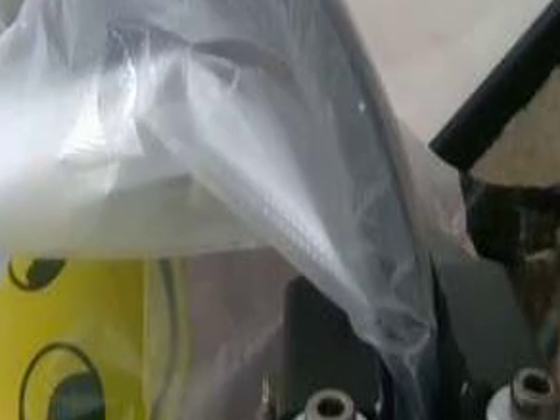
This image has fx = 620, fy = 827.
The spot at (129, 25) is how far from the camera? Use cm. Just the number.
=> 12.1
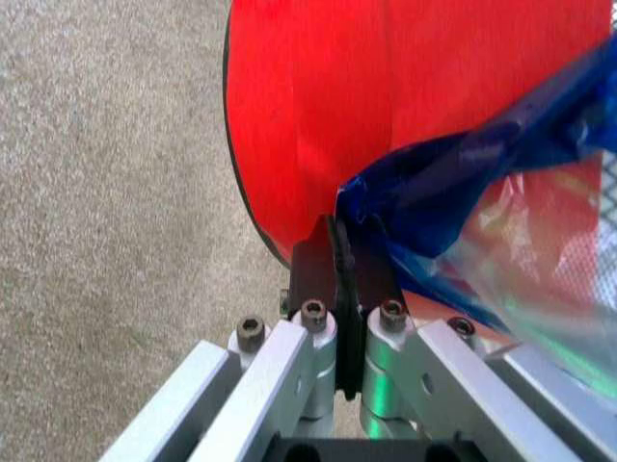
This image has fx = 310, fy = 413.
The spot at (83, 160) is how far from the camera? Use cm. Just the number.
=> 28.1
